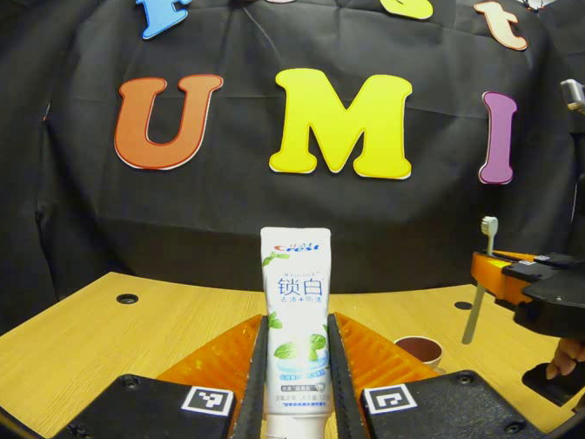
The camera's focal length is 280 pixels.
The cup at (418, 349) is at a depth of 334 mm.
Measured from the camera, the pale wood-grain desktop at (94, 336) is 361 mm away.
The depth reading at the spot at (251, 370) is 88 mm.
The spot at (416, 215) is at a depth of 645 mm.
